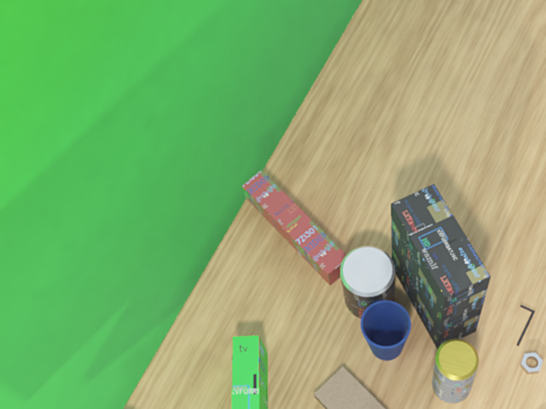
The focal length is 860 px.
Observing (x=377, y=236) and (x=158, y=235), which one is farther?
(x=158, y=235)

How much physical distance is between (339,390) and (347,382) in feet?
0.055

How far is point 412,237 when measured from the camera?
1.053m

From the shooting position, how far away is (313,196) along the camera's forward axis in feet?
4.393

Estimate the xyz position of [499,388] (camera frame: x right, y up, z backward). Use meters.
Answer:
(0.310, -0.251, -1.174)

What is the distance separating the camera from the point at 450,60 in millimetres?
1416

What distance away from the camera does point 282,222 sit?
127.5 centimetres

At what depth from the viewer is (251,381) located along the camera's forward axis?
113.3 centimetres

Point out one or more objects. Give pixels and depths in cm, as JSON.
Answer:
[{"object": "cup", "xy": [386, 329], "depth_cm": 122.3}, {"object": "box", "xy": [295, 227], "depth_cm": 126.9}, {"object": "nut", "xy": [536, 359], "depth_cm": 117.5}]

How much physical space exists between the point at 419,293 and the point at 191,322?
1.128ft

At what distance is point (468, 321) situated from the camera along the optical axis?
1.150 meters

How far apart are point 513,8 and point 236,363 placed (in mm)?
767

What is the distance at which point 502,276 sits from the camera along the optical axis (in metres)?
1.243

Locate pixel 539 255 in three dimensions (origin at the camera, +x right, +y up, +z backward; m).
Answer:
(0.388, -0.074, -1.249)

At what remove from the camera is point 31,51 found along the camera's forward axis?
1.100m

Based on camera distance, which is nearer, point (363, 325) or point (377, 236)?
point (363, 325)

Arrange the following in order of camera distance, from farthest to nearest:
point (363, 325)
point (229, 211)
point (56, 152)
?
1. point (229, 211)
2. point (56, 152)
3. point (363, 325)

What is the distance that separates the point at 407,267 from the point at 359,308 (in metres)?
0.092
